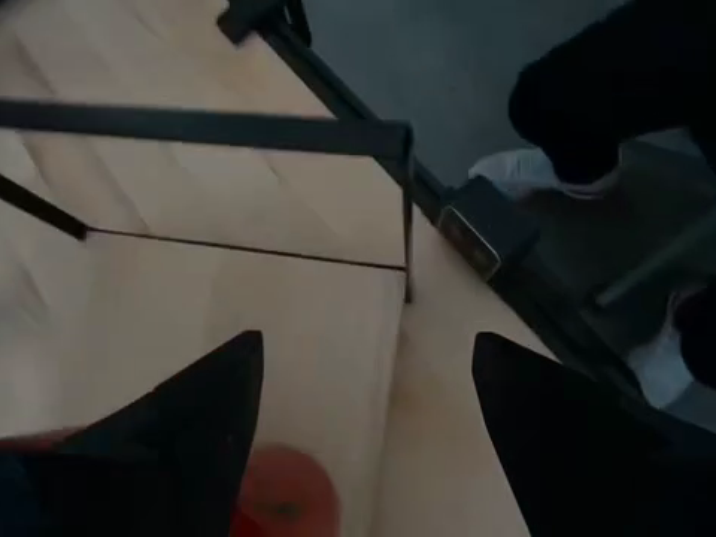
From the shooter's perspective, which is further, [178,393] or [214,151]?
[214,151]

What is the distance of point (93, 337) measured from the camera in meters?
0.268

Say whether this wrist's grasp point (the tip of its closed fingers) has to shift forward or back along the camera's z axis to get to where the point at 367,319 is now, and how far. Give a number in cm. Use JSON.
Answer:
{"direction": "forward", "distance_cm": 14.1}

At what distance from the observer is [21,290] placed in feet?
1.082

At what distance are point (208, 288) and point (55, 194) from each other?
17.4cm

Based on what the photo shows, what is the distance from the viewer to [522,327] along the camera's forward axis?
0.284 meters

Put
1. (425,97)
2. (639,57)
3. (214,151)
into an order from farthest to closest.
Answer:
(425,97) → (639,57) → (214,151)

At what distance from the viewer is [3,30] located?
15.18 inches

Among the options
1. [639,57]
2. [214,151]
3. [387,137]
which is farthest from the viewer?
[639,57]

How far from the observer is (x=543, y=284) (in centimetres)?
25.4

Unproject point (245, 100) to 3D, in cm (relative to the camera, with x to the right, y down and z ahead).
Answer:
(-8.1, -12.0, 34.1)

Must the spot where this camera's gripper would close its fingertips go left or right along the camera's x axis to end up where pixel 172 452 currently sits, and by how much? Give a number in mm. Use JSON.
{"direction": "left", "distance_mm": 26}

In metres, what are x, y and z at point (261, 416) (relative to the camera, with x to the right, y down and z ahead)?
(-0.050, 0.077, 0.247)

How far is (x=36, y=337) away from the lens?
0.320 metres

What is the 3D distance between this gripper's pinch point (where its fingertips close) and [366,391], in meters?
0.139

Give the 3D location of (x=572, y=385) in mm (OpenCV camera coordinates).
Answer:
(34, 19, 79)

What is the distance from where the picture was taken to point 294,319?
0.255 m

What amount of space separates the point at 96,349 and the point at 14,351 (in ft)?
0.344

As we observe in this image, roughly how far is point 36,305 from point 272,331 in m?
0.194

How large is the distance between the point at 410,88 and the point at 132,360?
105.4 centimetres

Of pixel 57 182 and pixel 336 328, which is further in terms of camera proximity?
pixel 57 182

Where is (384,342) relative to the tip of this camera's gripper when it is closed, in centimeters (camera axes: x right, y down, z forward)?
(1.0, 1.7, 13.7)

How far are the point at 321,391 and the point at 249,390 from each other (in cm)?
16.0

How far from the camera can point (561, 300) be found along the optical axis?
258mm

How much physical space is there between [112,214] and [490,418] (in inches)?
12.50

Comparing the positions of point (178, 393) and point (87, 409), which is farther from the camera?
point (87, 409)

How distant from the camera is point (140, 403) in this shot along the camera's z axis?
68mm
